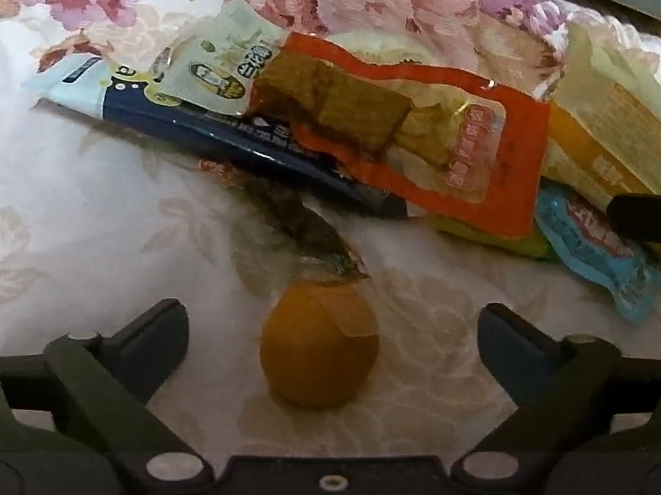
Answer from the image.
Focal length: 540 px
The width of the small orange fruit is 33 millimeters.
